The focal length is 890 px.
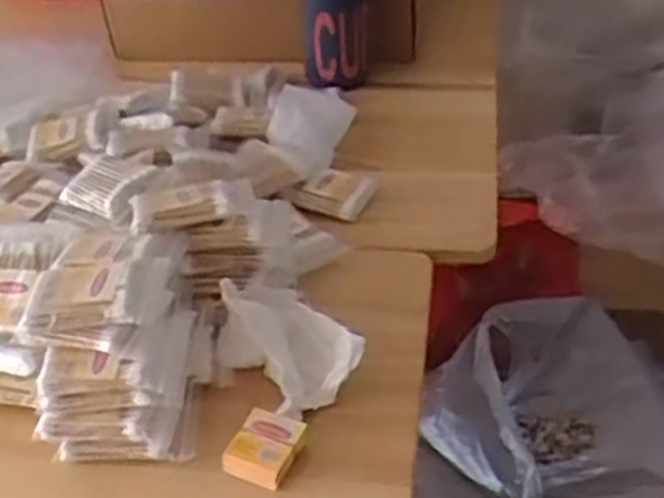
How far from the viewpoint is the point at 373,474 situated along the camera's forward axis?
57.4 centimetres

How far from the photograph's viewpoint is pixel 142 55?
42.34 inches

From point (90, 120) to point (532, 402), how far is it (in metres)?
0.579

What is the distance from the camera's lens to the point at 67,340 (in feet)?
1.874

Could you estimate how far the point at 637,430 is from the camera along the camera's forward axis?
3.100 feet

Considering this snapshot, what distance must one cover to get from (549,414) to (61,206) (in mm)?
609

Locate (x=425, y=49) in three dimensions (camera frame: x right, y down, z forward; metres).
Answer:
(0.102, -0.219, 0.993)

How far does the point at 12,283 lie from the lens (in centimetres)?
64.6

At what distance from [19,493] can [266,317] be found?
0.205 meters

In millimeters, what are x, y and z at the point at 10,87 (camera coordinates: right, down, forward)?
(-368, -184, 1007)

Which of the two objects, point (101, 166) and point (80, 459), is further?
point (101, 166)

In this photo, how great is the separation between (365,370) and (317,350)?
0.041m

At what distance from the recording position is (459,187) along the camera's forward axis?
2.643 ft

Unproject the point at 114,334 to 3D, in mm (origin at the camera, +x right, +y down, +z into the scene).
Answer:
(-140, 55, 563)

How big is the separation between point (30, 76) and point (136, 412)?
21.92 inches

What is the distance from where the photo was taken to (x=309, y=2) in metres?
0.938

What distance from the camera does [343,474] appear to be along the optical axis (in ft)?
1.889

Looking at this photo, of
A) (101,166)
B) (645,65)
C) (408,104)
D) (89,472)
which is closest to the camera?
(89,472)

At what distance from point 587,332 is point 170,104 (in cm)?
51.6

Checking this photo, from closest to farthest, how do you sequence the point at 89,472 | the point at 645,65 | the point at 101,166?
the point at 89,472 → the point at 101,166 → the point at 645,65

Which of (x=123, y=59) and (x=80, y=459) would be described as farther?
(x=123, y=59)

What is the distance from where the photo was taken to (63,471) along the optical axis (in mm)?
583
